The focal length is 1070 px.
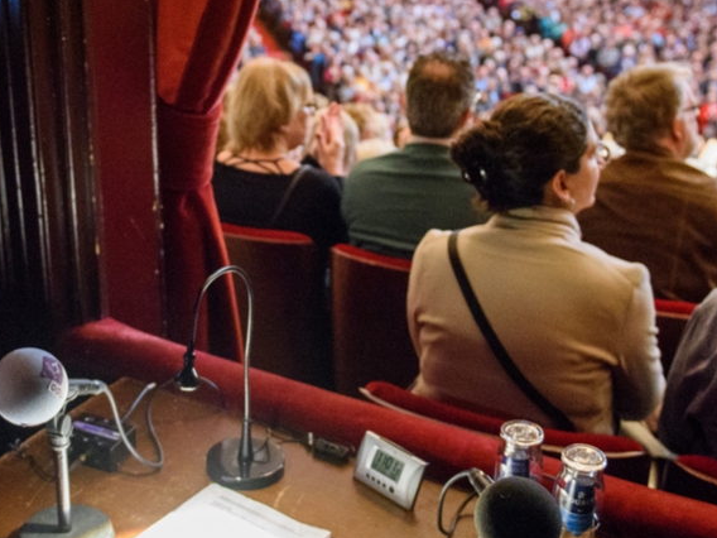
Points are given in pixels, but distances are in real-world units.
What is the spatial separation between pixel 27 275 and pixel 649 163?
1566 millimetres

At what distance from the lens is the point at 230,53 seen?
8.05 ft

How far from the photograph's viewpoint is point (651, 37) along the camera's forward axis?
13662 millimetres

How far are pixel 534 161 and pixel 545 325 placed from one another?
309 millimetres

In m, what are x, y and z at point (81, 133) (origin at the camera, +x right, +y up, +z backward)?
(-0.61, 0.30, -2.33)

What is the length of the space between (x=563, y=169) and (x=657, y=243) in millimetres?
774

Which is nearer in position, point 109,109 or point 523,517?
point 523,517

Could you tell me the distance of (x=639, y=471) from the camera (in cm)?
191

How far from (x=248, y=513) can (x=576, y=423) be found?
2.22ft

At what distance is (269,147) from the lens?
297cm

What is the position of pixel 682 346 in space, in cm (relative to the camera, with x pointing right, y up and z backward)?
(61, -15, -209)

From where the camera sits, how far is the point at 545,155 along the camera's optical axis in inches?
80.5

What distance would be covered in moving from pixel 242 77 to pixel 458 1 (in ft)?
44.7

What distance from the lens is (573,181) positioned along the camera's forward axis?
83.0 inches

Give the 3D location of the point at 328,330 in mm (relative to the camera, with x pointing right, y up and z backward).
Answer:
(-86, -172, -3044)

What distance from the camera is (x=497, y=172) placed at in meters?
2.08

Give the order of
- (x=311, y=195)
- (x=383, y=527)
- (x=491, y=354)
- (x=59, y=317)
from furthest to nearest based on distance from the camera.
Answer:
(x=311, y=195)
(x=59, y=317)
(x=491, y=354)
(x=383, y=527)

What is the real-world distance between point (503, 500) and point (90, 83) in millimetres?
1453

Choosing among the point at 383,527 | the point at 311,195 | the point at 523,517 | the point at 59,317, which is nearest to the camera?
the point at 523,517

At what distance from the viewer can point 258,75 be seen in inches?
115

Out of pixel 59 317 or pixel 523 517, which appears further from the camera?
pixel 59 317

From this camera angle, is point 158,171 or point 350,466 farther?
point 158,171

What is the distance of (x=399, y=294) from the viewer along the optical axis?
2513mm
